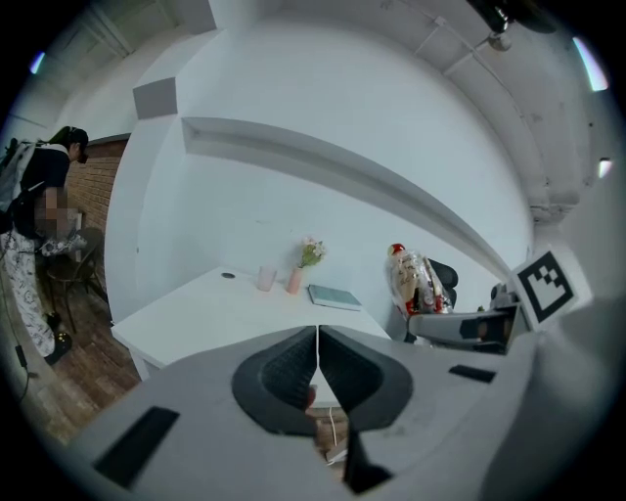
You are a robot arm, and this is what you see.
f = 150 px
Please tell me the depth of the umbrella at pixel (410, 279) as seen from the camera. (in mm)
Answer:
I'd estimate 167 mm.
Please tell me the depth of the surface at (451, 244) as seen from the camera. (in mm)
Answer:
I'd estimate 909 mm.
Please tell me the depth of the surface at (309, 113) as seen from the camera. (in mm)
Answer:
I'd estimate 551 mm.
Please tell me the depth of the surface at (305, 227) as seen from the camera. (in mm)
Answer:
I'd estimate 768 mm.
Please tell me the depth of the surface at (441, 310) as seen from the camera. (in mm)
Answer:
I'd estimate 136 mm.
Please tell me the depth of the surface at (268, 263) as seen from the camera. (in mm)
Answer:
I'd estimate 769 mm.
